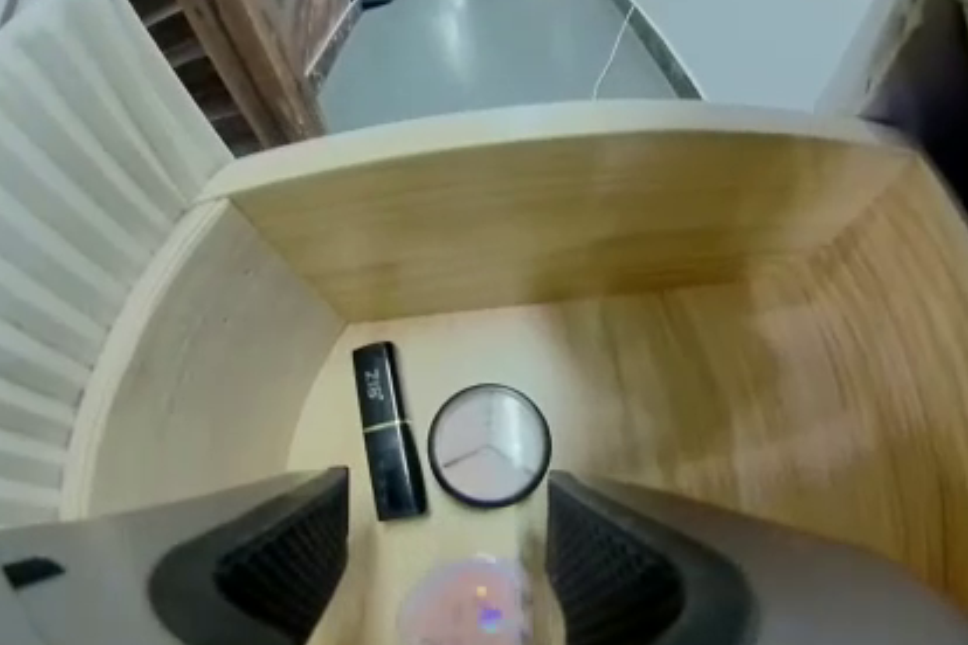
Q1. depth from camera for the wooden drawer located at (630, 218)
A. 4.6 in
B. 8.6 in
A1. A

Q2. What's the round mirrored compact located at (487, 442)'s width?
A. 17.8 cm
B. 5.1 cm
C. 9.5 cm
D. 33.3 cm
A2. B

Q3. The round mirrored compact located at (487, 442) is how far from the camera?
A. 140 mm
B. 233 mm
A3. A

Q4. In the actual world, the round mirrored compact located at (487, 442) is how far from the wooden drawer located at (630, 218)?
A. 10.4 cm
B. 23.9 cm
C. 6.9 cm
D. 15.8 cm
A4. A

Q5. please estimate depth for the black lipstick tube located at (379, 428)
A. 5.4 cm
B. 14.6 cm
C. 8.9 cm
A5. B

